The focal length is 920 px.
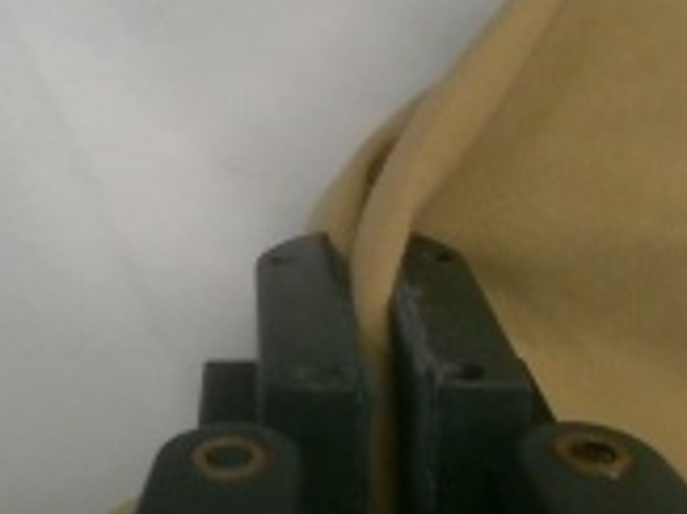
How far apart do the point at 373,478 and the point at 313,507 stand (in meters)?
0.011

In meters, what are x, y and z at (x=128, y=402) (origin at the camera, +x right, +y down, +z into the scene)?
(-0.029, 0.020, 0.123)

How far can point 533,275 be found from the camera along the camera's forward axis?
0.111 meters

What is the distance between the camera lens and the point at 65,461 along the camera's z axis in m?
0.120

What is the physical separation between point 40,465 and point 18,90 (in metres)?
0.059

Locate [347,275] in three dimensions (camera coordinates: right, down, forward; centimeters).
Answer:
(0.0, 0.2, 9.8)

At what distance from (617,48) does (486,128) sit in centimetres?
2.5

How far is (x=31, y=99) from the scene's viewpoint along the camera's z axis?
13.9 cm

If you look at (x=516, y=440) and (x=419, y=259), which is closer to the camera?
(x=516, y=440)

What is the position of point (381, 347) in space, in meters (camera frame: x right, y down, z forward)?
(0.004, 0.009, 0.091)

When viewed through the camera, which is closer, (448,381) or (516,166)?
(448,381)

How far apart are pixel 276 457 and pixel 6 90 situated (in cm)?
9.4

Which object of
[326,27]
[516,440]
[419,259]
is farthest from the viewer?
[326,27]

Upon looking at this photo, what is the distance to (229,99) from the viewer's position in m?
0.141

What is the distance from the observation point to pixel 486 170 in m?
0.118

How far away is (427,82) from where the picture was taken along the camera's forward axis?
5.64 inches

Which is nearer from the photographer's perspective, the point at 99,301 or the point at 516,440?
the point at 516,440

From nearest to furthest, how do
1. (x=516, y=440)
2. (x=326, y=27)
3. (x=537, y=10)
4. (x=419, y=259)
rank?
(x=516, y=440)
(x=419, y=259)
(x=537, y=10)
(x=326, y=27)

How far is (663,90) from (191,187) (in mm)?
67

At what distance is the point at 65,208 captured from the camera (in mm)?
133

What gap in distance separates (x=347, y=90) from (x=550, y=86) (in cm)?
3.2

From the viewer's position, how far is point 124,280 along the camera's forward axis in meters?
0.130

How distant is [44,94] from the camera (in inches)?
5.50
